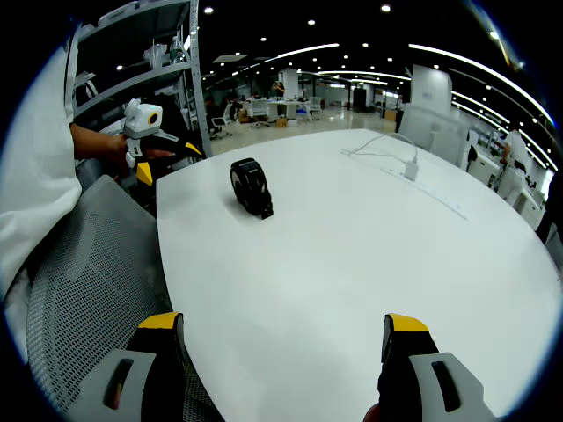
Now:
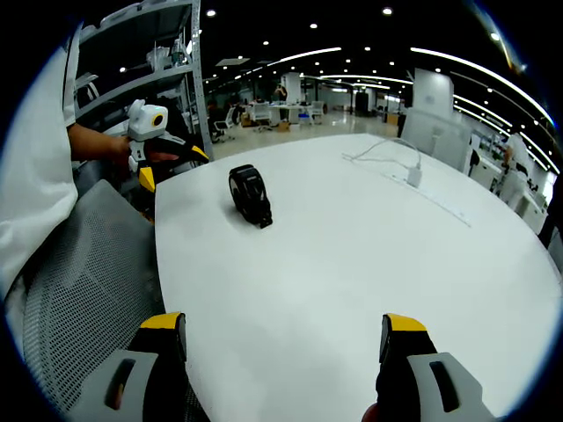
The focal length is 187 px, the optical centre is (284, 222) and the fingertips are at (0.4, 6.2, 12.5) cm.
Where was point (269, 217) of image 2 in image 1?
[270, 208]
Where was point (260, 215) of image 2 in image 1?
[262, 207]
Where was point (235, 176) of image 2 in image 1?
[236, 169]
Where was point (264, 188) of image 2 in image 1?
[265, 180]
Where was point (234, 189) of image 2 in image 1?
[236, 182]
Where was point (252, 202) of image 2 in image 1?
[254, 194]
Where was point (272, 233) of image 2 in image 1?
[273, 226]
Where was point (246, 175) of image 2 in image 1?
[248, 168]
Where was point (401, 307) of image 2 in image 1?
[402, 306]
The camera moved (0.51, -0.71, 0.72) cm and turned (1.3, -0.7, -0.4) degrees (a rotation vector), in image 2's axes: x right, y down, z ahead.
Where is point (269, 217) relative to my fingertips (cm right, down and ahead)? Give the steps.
Match in image 1: (270, 208)
Lens distortion: small
Corrected for the turn = (270, 208) rotated by (-1.3, 0.7, 0.4) degrees = (272, 212)
Disparity in y = 212 - 217 = -5 px, too small to triangulate
Depth by eye ≈ 30.4 cm
Right of the camera ≈ -2.3 cm
Down from the camera ≈ -0.9 cm
From the fingertips = (right, down, depth) - fingertips = (-2.3, -0.9, 30.4) - (0.4, 6.2, 12.5) = (-2.7, -7.1, 17.9) cm
Between the fingers? no
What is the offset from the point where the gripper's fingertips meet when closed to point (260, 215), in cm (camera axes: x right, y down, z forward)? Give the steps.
Match in image 1: (262, 207)
Lens distortion: small
Corrected for the turn = (262, 207) rotated by (-1.3, 0.7, 0.4) degrees = (264, 211)
Disparity in x = 264 - 260 = 4 px, too small to triangulate
Depth by eye ≈ 29.8 cm
Right of the camera = (x - centre x) * depth / focal length = (260 - 284) * 29.8 / 187 = -3.8 cm
Down from the camera = (y - centre y) * depth / focal length = (215 - 222) * 29.8 / 187 = -1.1 cm
From the fingertips = (right, down, depth) - fingertips = (-3.8, -1.1, 29.8) - (0.4, 6.2, 12.5) = (-4.2, -7.3, 17.3) cm
Between the fingers? no
